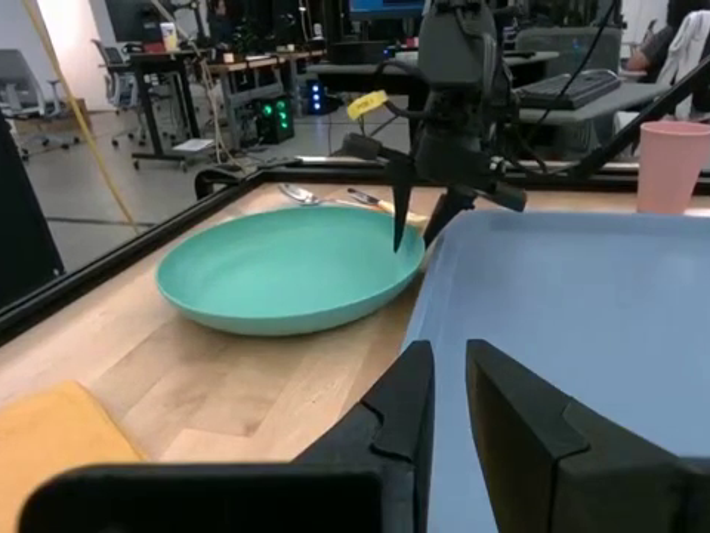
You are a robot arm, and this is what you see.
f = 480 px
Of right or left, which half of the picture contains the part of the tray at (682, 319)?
Right

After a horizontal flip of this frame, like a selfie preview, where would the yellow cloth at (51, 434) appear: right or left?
Right

